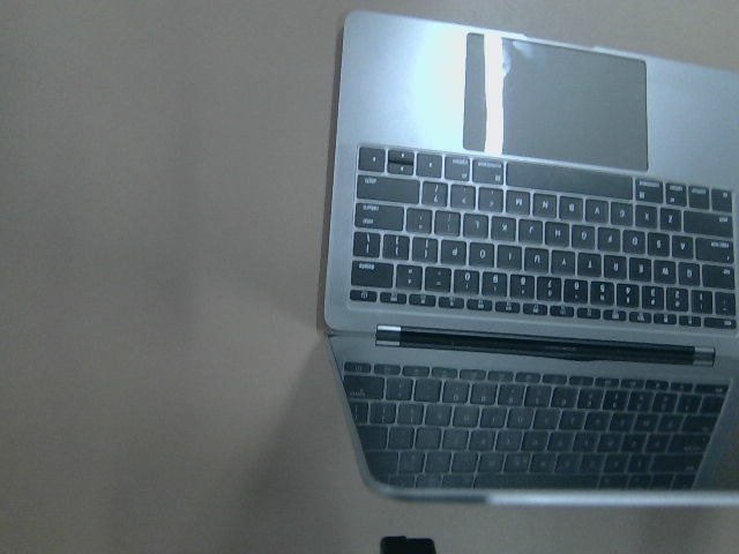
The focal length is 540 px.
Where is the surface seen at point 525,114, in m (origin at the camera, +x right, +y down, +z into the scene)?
(0.107, -0.114, 0.370)

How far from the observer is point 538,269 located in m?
0.357

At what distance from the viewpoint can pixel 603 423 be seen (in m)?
0.204

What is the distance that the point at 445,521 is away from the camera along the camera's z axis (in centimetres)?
33.4

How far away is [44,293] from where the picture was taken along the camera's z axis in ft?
1.031

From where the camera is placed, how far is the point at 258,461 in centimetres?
32.2

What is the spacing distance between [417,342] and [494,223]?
0.311 feet

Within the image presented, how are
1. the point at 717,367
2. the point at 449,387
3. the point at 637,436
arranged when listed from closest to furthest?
the point at 637,436 → the point at 449,387 → the point at 717,367

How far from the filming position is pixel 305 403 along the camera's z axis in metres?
0.330

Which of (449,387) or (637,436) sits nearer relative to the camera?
(637,436)

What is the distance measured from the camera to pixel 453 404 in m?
0.212

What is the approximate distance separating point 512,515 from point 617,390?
5.09 inches

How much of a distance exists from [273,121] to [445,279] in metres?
0.152

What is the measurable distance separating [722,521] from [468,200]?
0.279m

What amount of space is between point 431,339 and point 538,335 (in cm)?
7.3

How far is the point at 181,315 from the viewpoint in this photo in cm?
32.5

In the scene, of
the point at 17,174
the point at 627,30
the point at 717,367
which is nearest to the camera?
the point at 17,174

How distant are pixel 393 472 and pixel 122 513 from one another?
0.778 feet

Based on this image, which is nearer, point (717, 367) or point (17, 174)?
point (17, 174)

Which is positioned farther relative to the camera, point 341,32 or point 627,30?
point 627,30

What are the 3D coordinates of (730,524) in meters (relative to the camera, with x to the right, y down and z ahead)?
(0.246, 0.167, 0.364)

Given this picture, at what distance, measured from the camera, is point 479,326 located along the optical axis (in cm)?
34.6

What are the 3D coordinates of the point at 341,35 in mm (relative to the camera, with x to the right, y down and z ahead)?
(-20, -166, 364)
